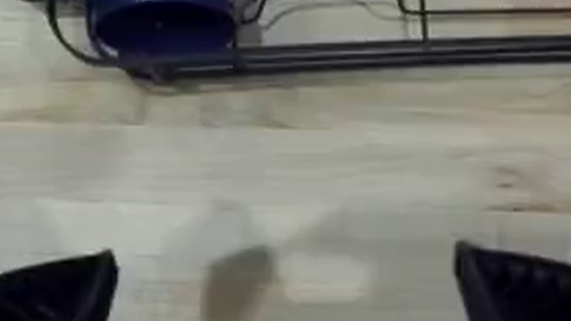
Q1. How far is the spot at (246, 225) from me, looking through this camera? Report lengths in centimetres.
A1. About 42.7 cm.

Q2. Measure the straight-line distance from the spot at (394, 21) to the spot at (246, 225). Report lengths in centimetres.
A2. About 14.7 cm.

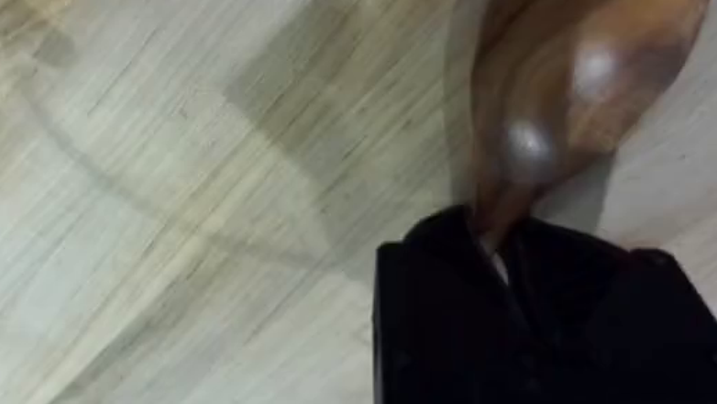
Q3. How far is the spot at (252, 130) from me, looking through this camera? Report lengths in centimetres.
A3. About 19.3 cm.

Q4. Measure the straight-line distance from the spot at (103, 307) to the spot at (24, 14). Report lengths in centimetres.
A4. About 12.9 cm.

